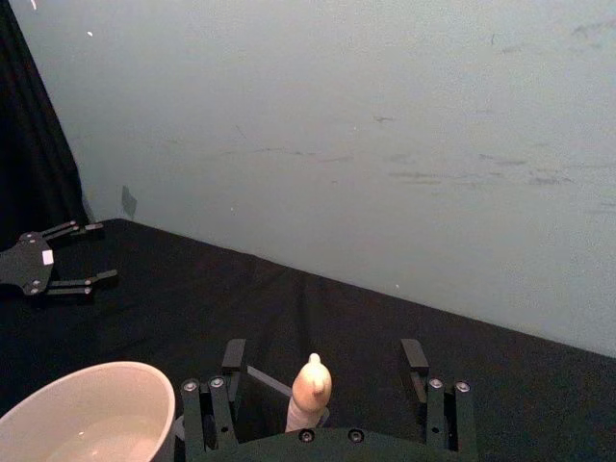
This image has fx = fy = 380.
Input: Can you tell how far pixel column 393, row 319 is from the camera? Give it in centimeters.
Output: 43.6 centimeters
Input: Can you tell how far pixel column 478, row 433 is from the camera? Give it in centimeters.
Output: 29.9 centimeters
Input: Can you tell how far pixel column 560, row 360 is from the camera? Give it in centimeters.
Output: 35.3 centimeters
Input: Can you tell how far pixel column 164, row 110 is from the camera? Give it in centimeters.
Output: 62.5 centimeters
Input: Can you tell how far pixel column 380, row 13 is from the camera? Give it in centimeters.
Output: 36.8 centimeters
